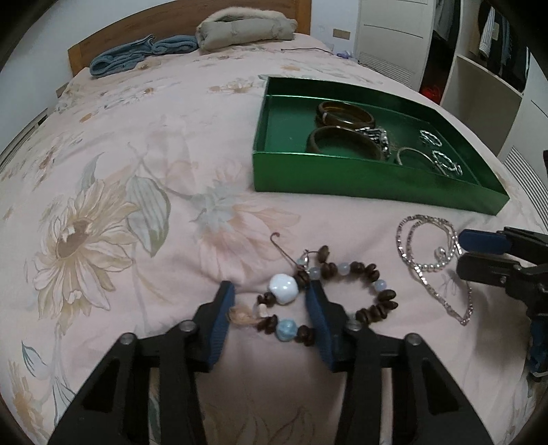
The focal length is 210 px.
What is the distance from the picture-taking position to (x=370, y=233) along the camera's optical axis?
0.13 meters

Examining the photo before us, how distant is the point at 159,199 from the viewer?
137mm

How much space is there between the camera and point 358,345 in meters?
0.06

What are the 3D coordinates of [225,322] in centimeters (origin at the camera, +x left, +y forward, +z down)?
(2.1, 9.0, 4.3)

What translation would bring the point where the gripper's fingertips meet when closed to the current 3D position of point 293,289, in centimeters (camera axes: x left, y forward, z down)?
(-1.1, -2.8, -0.5)

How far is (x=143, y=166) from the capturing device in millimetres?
163

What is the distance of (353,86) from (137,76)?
942mm

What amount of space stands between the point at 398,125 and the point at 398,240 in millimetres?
222

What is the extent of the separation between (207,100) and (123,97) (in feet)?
1.17

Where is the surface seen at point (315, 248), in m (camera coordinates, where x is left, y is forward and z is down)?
(-0.025, 0.119, 0.010)

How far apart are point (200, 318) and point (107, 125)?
384mm

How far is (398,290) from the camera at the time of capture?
0.10 m

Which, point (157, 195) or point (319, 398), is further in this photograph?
point (157, 195)

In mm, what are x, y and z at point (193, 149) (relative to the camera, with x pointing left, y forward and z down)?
(72, 175, -75)

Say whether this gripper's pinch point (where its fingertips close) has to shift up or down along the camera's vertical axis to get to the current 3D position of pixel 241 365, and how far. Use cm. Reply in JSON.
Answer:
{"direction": "down", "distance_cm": 2.7}

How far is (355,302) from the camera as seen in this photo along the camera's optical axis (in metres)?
0.10

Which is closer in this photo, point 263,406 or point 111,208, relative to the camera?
point 263,406

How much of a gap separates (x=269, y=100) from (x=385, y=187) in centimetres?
20.5

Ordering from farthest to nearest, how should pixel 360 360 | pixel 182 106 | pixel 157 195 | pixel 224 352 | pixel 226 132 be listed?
pixel 182 106 > pixel 226 132 > pixel 157 195 > pixel 224 352 > pixel 360 360

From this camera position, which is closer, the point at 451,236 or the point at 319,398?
the point at 319,398

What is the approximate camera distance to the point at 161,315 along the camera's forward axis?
92mm

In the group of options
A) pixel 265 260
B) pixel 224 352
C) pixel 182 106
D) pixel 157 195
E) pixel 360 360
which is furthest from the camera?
pixel 182 106

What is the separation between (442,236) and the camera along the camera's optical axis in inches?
4.90

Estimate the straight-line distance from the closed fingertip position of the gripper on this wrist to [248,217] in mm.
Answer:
45

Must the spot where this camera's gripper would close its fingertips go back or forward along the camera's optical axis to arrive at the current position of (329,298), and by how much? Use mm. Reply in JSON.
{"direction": "back", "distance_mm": 29}

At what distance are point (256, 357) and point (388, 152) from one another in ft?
0.67

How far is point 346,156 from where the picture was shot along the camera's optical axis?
0.575 feet
